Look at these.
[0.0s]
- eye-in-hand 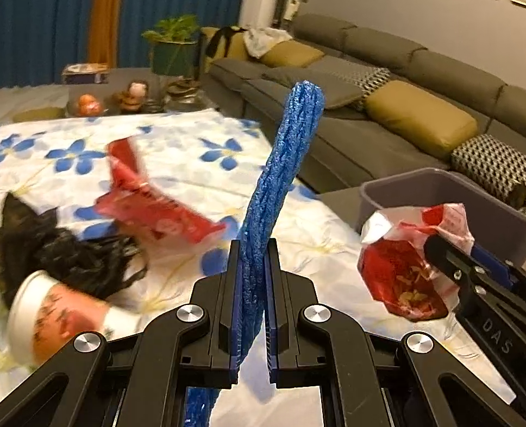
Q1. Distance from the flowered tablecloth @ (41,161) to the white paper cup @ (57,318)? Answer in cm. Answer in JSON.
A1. {"estimate_cm": 32.3}

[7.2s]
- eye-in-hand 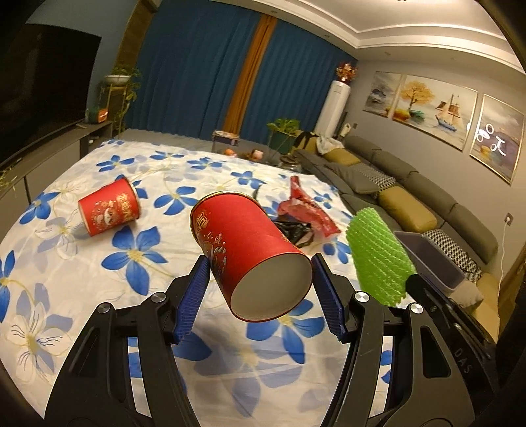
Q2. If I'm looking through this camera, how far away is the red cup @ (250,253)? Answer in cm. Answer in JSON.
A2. {"estimate_cm": 9.4}

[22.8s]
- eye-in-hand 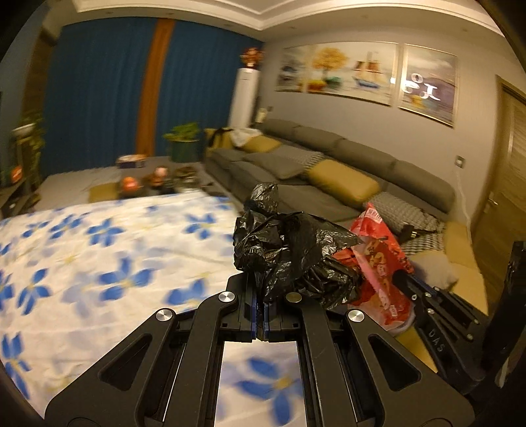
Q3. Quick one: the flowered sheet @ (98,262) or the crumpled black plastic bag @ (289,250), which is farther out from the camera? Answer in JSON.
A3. {"estimate": "flowered sheet"}

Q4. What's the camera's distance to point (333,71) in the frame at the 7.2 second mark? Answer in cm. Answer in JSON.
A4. {"estimate_cm": 270.6}

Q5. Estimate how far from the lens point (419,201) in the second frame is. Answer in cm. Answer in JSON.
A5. {"estimate_cm": 154.0}

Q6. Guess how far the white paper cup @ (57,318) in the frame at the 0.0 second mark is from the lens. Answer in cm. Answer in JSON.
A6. {"estimate_cm": 16.3}

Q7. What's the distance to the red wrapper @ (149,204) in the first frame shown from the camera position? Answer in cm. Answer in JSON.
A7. {"estimate_cm": 28.2}

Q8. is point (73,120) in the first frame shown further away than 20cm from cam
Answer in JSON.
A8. {"estimate": true}

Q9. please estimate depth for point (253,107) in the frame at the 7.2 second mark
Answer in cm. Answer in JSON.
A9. {"estimate_cm": 288.2}

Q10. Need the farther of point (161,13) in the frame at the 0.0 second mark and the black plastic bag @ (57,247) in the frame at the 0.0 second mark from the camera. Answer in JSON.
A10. {"estimate": "point (161,13) in the frame at the 0.0 second mark"}

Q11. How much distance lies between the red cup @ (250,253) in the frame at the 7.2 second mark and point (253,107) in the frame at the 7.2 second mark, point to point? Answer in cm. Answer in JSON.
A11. {"estimate_cm": 322.7}

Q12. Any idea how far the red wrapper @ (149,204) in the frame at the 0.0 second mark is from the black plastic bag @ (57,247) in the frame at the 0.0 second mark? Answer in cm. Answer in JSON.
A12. {"estimate_cm": 9.2}

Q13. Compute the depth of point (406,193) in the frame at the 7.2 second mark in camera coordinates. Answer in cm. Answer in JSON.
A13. {"estimate_cm": 155.9}

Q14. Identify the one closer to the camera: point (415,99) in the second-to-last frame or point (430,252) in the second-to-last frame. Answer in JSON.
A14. {"estimate": "point (430,252) in the second-to-last frame"}

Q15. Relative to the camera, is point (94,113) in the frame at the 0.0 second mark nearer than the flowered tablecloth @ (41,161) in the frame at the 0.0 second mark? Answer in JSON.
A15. {"estimate": false}

